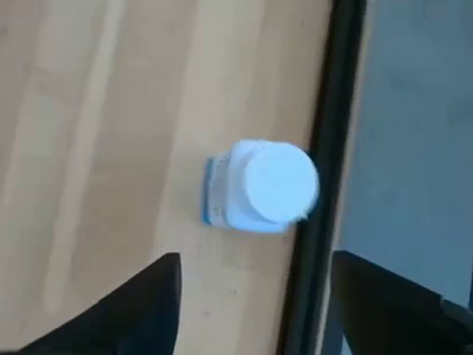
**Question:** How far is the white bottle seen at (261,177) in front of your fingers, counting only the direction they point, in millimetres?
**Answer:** 82 millimetres

